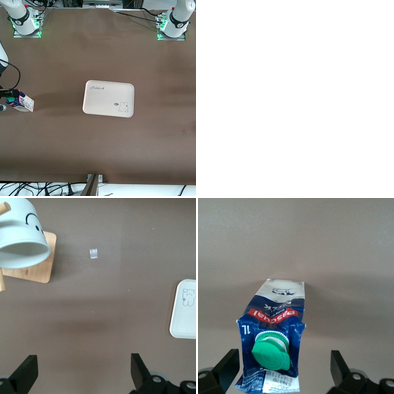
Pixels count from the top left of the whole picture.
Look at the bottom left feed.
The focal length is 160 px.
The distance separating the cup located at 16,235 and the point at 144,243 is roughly 43 cm.
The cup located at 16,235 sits 22 cm from the camera.
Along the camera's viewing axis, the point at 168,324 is 59 cm out.
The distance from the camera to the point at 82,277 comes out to 54 cm.
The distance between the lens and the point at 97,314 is 56 cm.
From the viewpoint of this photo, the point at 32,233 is 24 cm away.
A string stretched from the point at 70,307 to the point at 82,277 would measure 11 cm.
